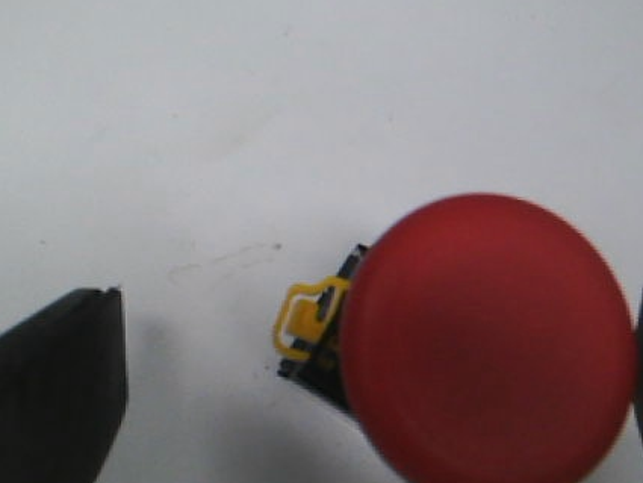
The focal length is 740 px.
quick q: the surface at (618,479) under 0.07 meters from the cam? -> No.
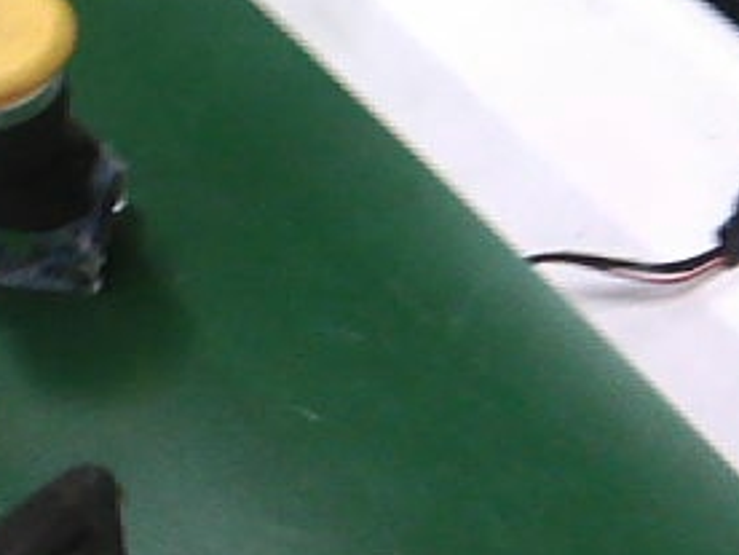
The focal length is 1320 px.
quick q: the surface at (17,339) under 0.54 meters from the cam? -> Yes.
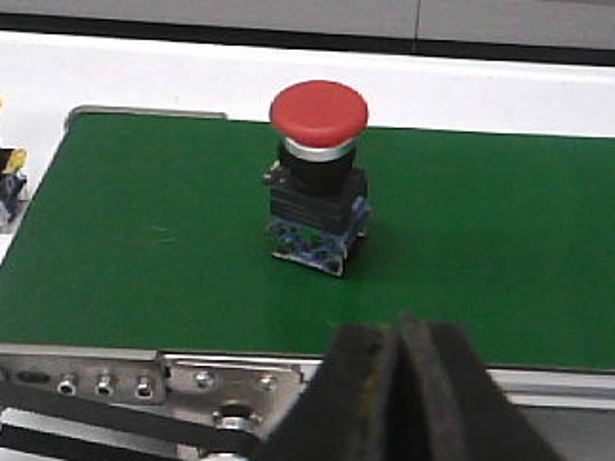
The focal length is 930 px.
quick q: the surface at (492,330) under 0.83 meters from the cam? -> Yes.
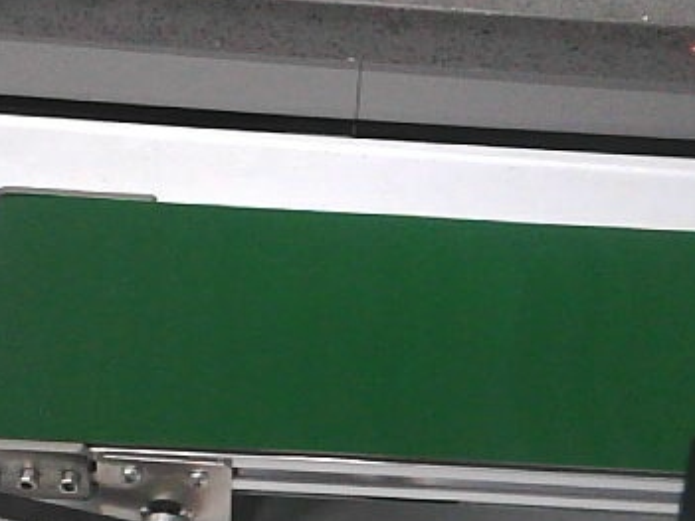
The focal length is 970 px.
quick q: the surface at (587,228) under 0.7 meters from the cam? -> Yes.
